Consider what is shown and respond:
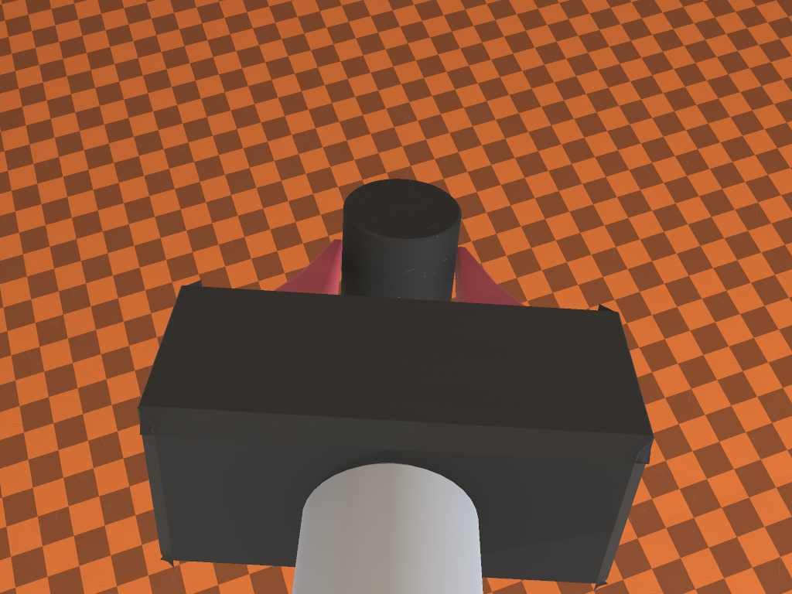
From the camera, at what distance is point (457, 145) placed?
1529 mm

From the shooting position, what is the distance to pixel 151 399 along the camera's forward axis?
22.0 cm

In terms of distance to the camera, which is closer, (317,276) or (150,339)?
(317,276)

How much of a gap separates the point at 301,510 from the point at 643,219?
1312mm

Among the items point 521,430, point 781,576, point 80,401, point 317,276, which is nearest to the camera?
point 521,430

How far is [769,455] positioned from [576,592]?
34.6cm

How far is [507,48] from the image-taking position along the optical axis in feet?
5.340

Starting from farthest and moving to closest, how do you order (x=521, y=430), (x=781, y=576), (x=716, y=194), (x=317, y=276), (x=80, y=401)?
(x=716, y=194) → (x=80, y=401) → (x=781, y=576) → (x=317, y=276) → (x=521, y=430)

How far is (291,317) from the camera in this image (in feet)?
0.815

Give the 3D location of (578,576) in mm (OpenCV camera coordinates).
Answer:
(50, 77, 247)

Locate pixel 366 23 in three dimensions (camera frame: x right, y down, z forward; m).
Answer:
(-0.053, -0.504, 1.656)

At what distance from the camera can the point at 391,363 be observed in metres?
0.236

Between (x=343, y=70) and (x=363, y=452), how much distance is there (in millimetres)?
1458

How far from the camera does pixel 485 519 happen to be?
233mm

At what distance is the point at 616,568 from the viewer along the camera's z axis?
120.9cm

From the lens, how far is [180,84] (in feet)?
5.223

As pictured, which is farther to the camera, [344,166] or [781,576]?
[344,166]

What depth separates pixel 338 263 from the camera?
309 mm

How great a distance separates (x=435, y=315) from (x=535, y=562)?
0.073 metres

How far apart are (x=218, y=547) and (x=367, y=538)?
0.062 m

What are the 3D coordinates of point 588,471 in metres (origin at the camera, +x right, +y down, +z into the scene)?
(0.048, 0.043, 0.221)

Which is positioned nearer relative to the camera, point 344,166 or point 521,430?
point 521,430
